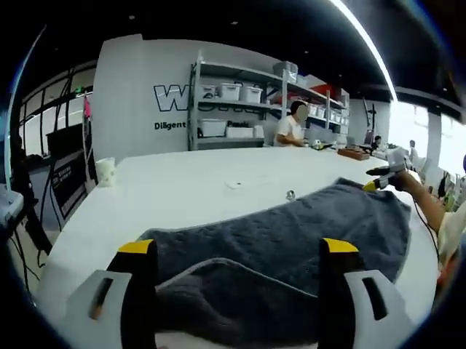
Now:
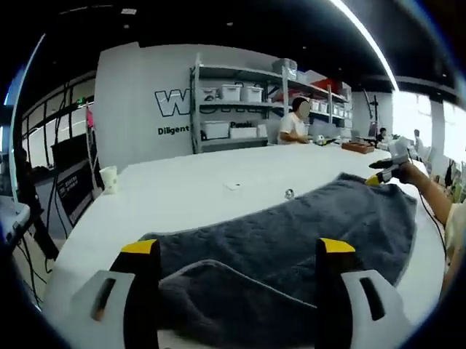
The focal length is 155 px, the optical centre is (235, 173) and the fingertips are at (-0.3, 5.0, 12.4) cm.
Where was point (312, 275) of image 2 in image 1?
[317, 275]
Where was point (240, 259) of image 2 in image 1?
[249, 258]
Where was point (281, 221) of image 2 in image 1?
[284, 221]
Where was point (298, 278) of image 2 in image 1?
[308, 275]
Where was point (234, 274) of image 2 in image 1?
[248, 272]
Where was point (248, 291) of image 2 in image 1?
[264, 288]
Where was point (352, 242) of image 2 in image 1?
[355, 242]
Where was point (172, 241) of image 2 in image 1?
[176, 238]
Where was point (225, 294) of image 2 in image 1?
[238, 292]
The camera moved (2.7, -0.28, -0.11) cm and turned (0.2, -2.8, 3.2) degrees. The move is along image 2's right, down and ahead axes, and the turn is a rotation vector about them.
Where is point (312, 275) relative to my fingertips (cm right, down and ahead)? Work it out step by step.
In image 1: (317, 275)
Lens distortion: too large to triangulate
Depth ≈ 13.3 cm
Right of the camera ≈ 8.9 cm
Down from the camera ≈ 11.8 cm
Offset = (right, down, depth) - fingertips = (8.9, 11.8, 13.3) - (-0.3, 5.0, 12.4) = (9.2, 6.8, 0.9) cm
If I closed now, would that point be between the fingertips? no
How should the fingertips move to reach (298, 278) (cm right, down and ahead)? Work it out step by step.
In image 1: (308, 275)
Lens distortion: too large to triangulate
Depth ≈ 13.5 cm
Right of the camera ≈ 7.1 cm
Down from the camera ≈ 11.8 cm
Offset = (right, down, depth) - fingertips = (7.1, 11.8, 13.5) - (-0.3, 5.0, 12.4) = (7.4, 6.8, 1.1) cm
If I closed now, would that point be between the fingertips? no
